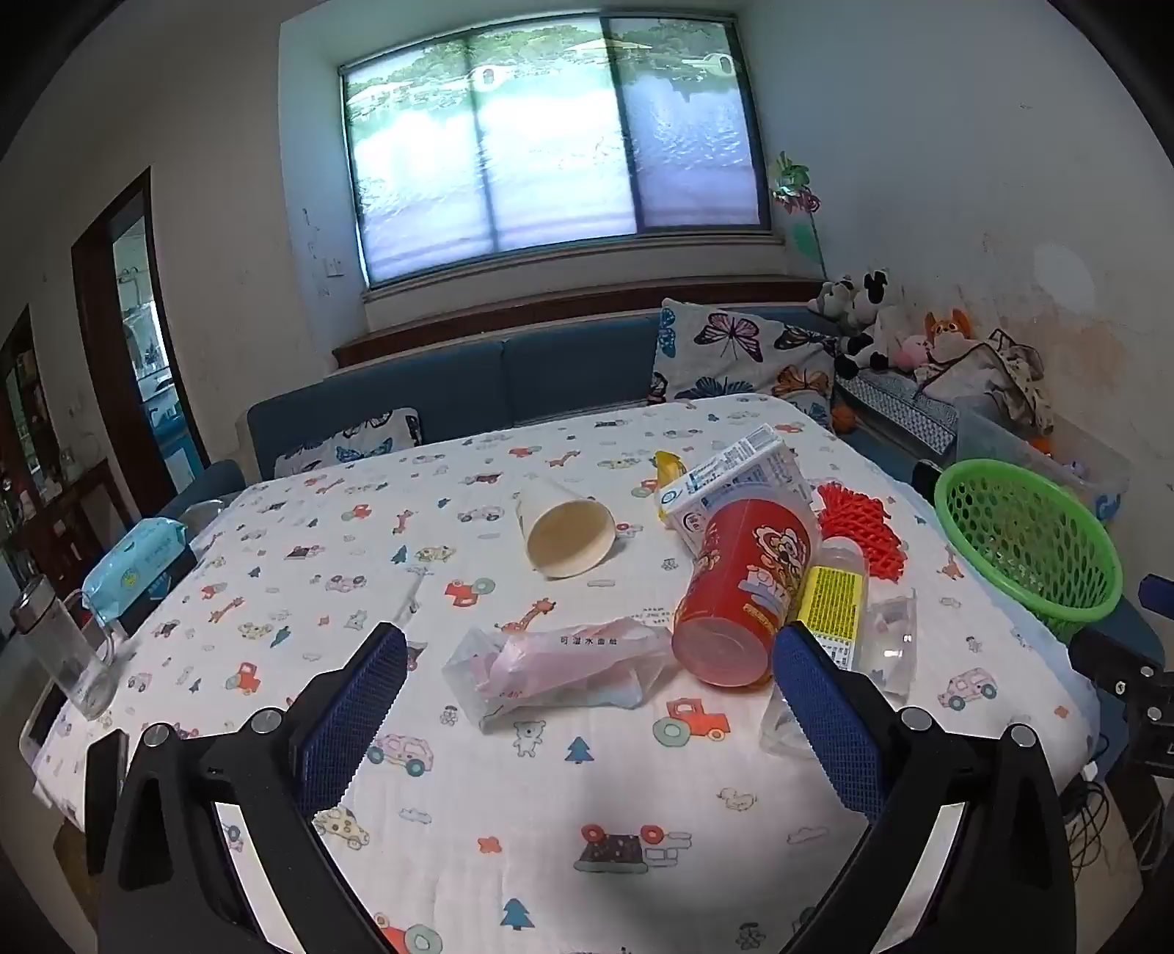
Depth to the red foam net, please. That's 0.308 m.
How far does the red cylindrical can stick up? Its top is 0.082 m up.
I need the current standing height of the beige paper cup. Its top is 0.065 m up.
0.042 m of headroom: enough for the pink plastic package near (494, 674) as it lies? no
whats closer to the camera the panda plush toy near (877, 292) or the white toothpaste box Closer: the white toothpaste box
